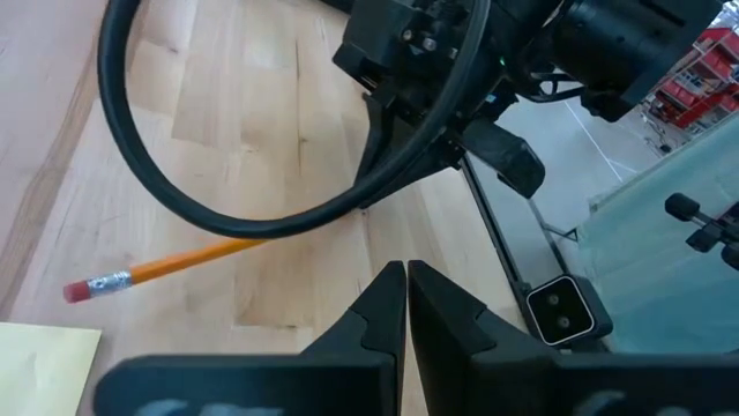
Question: whats the distance gripper tips -> the orange pencil
(Unit: cm)
Answer: 13 cm

